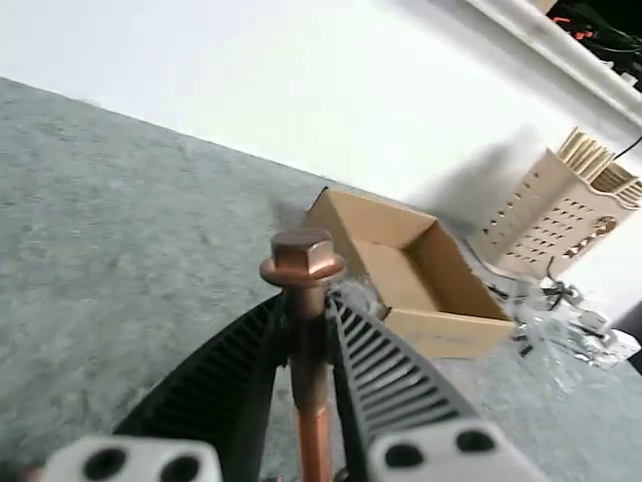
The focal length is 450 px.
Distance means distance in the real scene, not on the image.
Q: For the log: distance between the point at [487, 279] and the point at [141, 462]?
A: Straight-line distance, the point at [487, 279] to the point at [141, 462]: 0.597 metres.
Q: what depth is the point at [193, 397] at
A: The distance between the lens and the point at [193, 397] is 0.093 metres.
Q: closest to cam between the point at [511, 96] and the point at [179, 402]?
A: Between the point at [511, 96] and the point at [179, 402], the one closer to the camera is the point at [179, 402].
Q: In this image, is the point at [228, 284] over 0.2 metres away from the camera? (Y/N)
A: Y
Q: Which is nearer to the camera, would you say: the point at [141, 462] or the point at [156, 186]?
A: In the comparison between the point at [141, 462] and the point at [156, 186], the closer to the camera is the point at [141, 462].
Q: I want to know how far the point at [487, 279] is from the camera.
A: The image puts the point at [487, 279] at a depth of 0.613 metres.
